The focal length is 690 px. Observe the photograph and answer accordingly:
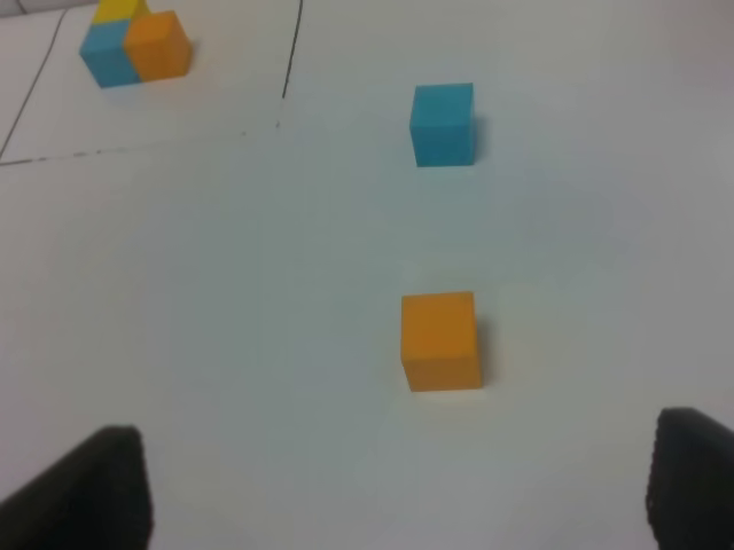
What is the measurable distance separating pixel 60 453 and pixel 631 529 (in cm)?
30.8

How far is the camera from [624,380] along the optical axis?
366mm

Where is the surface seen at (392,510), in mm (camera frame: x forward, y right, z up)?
(346, 14, -115)

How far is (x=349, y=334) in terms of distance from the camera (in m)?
0.415

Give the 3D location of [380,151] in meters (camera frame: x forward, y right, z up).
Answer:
(0.508, 0.012, 0.094)

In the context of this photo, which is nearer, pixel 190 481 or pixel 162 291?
pixel 190 481

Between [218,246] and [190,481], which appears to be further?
[218,246]

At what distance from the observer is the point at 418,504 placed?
0.346m

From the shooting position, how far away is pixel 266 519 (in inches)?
13.97

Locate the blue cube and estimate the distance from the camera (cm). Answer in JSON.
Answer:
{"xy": [444, 125], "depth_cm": 45.5}

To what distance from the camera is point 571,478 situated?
0.341 m

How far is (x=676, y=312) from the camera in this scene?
0.386 meters

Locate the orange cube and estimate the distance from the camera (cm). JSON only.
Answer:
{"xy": [442, 339], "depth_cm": 36.2}

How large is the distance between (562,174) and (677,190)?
0.070 m

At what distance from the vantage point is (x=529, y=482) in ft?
1.124

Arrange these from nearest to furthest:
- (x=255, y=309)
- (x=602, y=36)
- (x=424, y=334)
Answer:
(x=424, y=334)
(x=255, y=309)
(x=602, y=36)

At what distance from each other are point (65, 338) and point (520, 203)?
0.308 meters

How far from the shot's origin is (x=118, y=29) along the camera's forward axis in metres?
0.594

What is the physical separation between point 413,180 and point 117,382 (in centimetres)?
23.5
